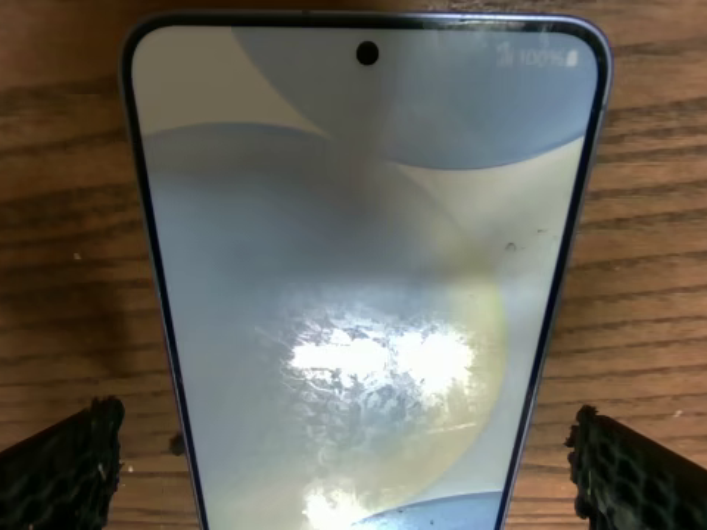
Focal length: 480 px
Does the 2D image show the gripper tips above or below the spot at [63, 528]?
Above.
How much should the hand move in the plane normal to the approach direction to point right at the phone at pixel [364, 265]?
Right: 3 mm and up: 34 mm.
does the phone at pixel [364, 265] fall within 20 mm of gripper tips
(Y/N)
N.
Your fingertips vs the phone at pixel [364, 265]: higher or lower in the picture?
Lower.
